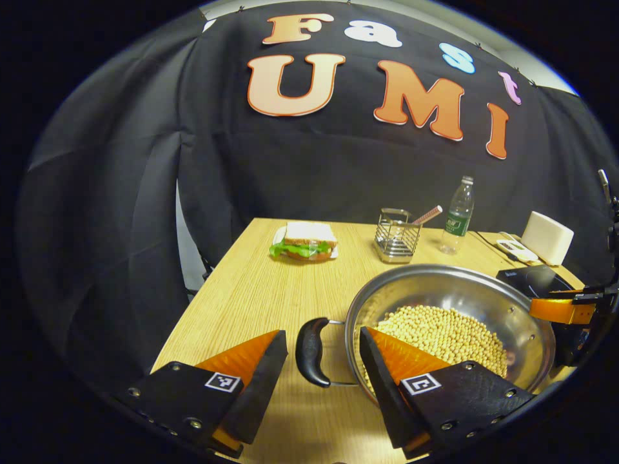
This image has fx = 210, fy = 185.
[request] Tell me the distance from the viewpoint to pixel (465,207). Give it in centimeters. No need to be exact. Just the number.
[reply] 38
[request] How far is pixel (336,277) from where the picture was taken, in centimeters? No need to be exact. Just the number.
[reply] 33
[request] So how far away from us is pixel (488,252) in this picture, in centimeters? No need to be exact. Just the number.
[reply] 43
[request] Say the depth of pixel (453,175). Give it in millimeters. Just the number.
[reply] 591
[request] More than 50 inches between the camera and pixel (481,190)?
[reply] no
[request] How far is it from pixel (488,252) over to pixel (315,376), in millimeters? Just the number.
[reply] 626
